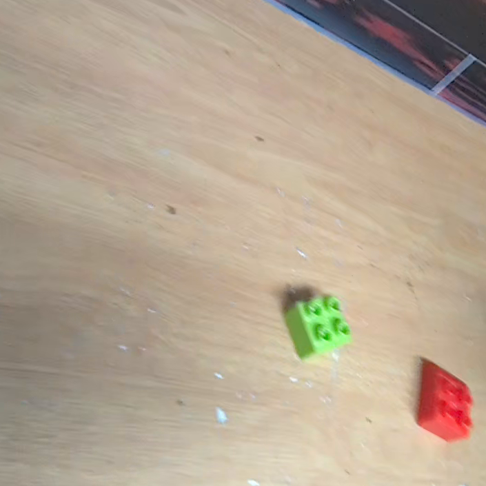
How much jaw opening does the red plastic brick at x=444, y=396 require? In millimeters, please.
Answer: About 40mm, judging by the image.
